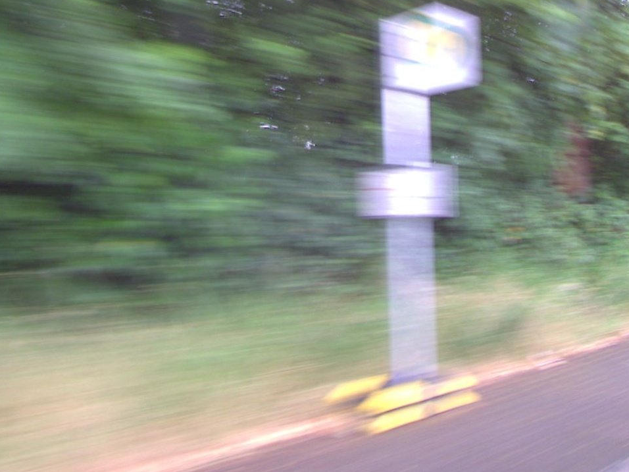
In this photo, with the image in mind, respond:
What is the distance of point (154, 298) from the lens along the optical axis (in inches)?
213

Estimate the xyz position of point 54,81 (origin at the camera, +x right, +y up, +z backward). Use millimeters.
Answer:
(-1818, 1037, -4476)

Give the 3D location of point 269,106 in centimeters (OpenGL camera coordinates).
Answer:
(-55, 150, -779)

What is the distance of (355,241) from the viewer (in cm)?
702

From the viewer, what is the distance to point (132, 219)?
4.98 metres

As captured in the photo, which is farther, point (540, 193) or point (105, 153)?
point (540, 193)

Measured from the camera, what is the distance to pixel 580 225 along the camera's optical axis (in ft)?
34.6

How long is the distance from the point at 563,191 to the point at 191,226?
23.9ft

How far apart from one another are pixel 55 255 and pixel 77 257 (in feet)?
0.75

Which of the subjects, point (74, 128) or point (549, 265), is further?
point (549, 265)

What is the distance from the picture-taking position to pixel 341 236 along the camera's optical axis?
6406 mm

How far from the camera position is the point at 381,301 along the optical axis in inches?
264

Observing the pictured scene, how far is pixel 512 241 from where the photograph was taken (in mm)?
9742

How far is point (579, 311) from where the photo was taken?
7952mm

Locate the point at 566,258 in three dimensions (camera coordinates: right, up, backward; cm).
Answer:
(366, -31, -961)

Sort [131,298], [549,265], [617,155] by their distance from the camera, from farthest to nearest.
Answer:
1. [617,155]
2. [549,265]
3. [131,298]

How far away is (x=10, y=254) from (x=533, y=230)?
7.20 m

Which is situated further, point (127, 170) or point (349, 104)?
point (349, 104)

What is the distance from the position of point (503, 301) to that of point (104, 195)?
13.4 ft

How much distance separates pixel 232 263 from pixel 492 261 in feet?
14.3

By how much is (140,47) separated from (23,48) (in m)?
0.74

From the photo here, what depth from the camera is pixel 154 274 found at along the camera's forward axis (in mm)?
5434

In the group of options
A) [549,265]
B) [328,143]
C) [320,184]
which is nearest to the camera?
[320,184]
